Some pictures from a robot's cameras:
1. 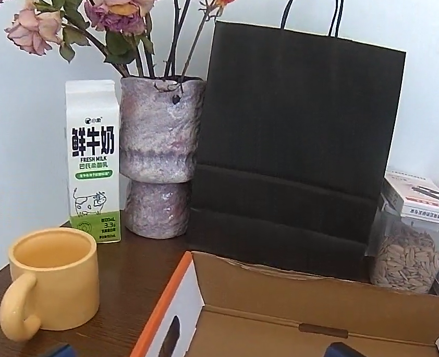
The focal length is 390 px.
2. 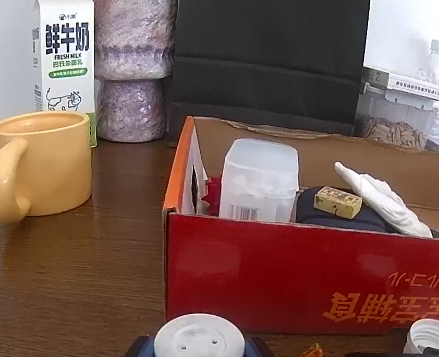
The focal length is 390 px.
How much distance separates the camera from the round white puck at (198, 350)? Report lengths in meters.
0.127
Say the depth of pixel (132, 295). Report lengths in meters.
0.226
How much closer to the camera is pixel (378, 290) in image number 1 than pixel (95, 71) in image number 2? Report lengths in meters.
0.126
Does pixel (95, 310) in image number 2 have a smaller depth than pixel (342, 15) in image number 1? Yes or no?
yes
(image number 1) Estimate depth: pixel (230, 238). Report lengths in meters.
0.552
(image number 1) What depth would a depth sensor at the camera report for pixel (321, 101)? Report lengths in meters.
0.484
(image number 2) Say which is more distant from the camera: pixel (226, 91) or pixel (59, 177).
pixel (226, 91)
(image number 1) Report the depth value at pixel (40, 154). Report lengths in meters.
0.722
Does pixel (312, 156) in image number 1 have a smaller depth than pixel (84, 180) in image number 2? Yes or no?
no
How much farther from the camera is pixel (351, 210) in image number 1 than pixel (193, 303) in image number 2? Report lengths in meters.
0.309
